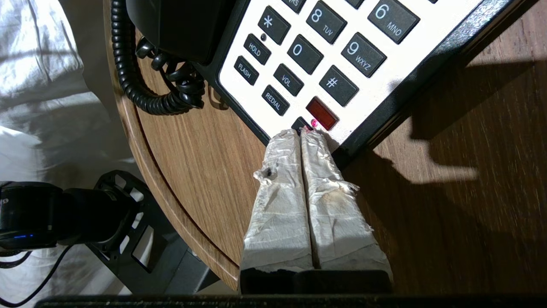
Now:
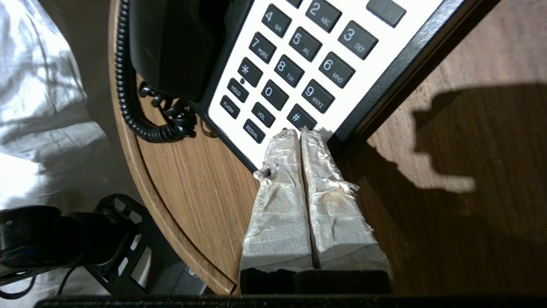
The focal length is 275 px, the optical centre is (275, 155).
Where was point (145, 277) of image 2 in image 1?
[147, 255]
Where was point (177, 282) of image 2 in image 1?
[180, 262]
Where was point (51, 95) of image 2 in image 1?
[44, 62]
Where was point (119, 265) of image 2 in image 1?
[121, 243]
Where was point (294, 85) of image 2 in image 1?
[332, 41]
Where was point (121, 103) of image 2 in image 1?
[118, 69]
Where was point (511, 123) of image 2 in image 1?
out of view
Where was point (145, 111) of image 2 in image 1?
[145, 78]
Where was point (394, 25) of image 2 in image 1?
out of view
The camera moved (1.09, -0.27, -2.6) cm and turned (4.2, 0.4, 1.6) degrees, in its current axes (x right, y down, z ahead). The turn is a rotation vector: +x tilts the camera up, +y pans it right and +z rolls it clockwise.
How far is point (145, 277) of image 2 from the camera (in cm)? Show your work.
Same point in image 1: (147, 255)
Lens distortion: small
Without the rotation = (147, 255) rotated by (-4.2, -0.4, -1.6) degrees = (144, 283)
Parallax in y = 283 - 277 = 6 px, too small to triangulate
Estimated depth ≈ 46.0 cm
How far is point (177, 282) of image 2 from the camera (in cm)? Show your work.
Same point in image 1: (180, 262)
Lens distortion: small
Without the rotation = (180, 262) rotated by (-4.2, -0.4, -1.6) degrees = (178, 289)
Parallax in y = 289 - 282 = 7 px, too small to triangulate
Estimated depth ≈ 43.3 cm
